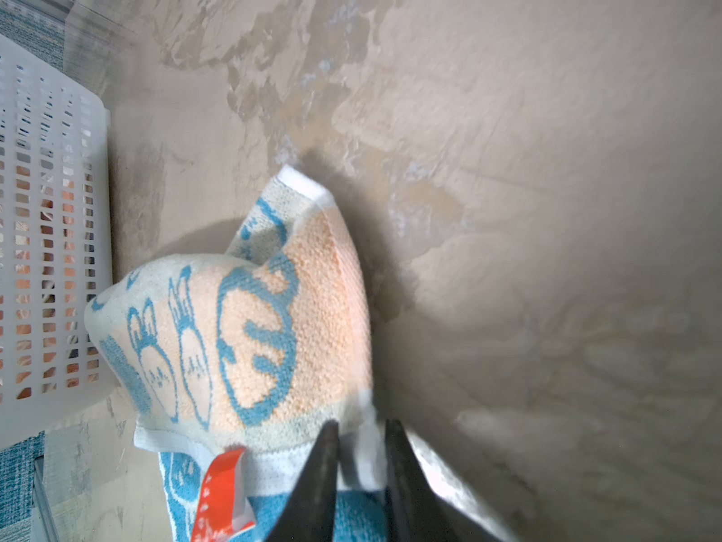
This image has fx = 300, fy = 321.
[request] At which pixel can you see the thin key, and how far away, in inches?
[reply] The camera can't see the thin key from here.
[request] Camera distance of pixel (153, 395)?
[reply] About 7.0 inches from the camera.
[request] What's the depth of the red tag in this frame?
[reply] 4.5 inches, roughly.
